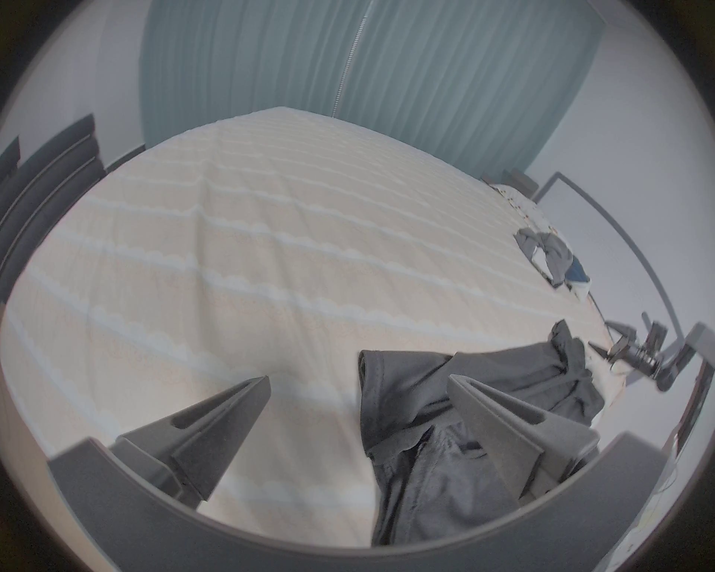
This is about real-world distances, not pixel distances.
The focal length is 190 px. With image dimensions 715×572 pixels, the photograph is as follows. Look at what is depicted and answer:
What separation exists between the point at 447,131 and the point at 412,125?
28.4cm

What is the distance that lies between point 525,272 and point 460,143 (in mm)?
1386

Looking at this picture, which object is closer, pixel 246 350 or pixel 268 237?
pixel 246 350

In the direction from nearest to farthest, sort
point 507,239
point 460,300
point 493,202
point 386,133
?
1. point 460,300
2. point 507,239
3. point 493,202
4. point 386,133

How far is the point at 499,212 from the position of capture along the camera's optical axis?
0.704 m

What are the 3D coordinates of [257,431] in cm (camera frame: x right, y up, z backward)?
(-6.7, -9.7, -10.2)

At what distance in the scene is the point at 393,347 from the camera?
0.176 m

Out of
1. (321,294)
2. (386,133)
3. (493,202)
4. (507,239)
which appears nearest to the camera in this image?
(321,294)

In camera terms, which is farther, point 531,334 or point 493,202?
point 493,202

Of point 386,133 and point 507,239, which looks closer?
point 507,239

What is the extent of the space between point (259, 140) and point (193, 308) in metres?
0.471

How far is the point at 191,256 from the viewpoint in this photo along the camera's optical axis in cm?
15.6

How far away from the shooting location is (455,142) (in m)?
1.193

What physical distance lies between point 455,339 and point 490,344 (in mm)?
67

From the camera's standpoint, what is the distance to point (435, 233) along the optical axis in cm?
33.8

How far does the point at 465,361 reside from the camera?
17.5cm

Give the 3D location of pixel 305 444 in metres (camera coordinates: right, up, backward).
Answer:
(-0.035, -0.109, -0.107)

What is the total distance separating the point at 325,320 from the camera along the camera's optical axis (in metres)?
0.171

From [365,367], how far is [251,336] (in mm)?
95

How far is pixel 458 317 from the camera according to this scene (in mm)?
230

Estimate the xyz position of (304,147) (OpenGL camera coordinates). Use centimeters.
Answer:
(-13.3, 35.0, -41.4)

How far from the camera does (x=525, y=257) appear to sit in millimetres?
493

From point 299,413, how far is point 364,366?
6.3 cm
